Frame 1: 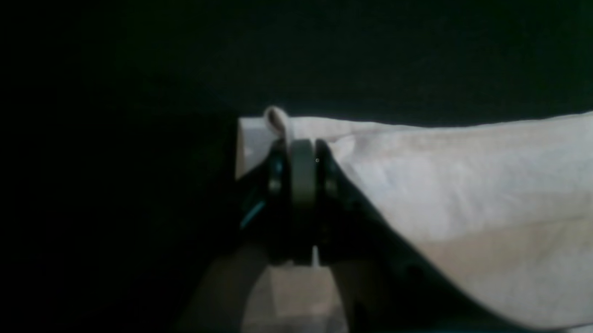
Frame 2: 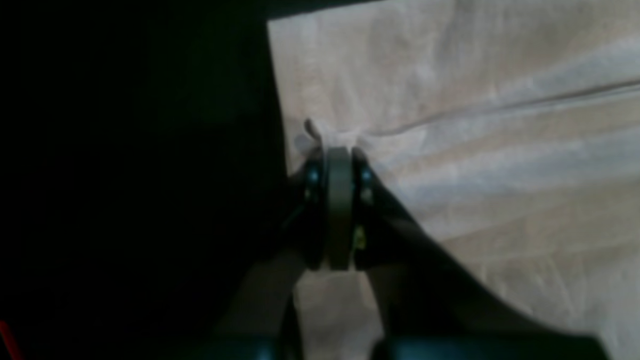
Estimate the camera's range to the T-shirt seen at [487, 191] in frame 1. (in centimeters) 15.2 centimetres
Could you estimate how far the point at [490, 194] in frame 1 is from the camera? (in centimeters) 15.2 centimetres
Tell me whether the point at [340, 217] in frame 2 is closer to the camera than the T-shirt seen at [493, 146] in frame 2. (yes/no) yes
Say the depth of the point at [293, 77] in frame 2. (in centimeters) 13.0 centimetres
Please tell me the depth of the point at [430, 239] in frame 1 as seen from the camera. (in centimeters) 14.9 centimetres
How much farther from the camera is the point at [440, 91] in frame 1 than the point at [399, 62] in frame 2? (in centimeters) 2.6 centimetres
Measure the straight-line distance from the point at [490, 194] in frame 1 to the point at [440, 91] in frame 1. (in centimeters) 5.9 centimetres
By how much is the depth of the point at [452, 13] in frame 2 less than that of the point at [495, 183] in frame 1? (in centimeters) 3.0 centimetres
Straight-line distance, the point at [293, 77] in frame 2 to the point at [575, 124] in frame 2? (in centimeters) 13.2 centimetres
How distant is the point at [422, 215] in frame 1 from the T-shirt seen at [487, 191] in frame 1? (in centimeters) 3.7 centimetres
